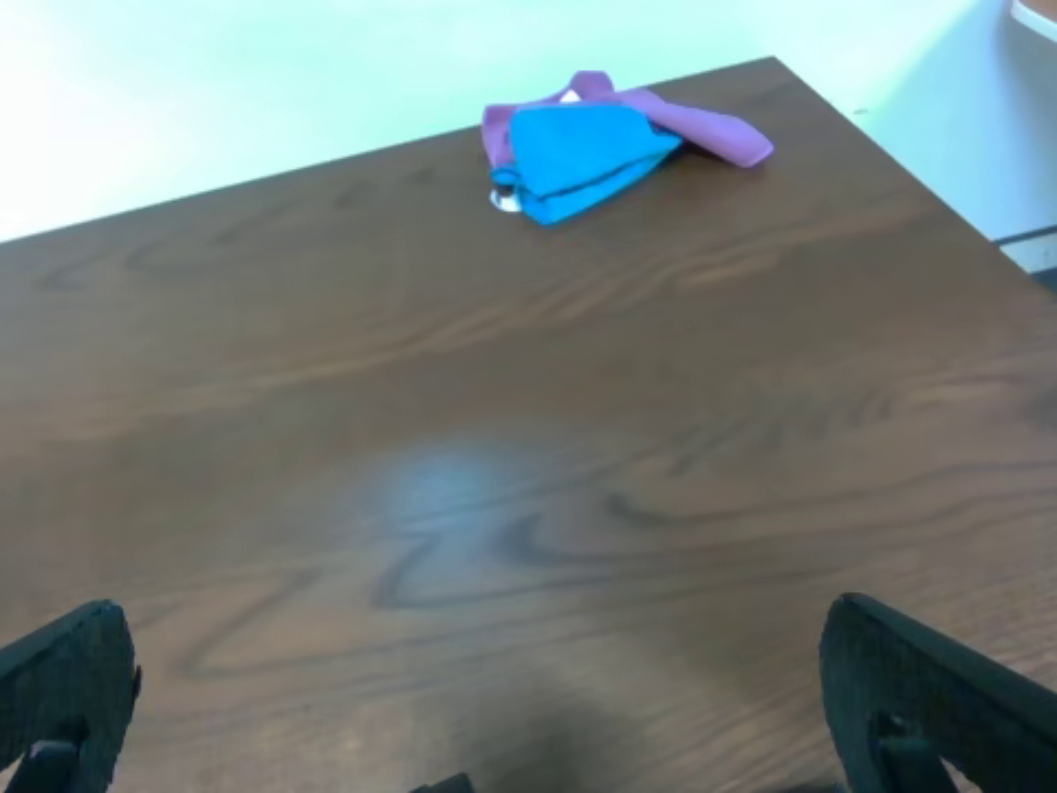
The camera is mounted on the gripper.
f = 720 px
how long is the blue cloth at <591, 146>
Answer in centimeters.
15.2 cm
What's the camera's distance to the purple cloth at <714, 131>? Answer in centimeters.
70.7 cm
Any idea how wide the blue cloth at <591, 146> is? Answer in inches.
4.0 in
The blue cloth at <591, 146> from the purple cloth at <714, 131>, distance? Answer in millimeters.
127 mm
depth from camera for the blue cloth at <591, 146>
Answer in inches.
27.4 in
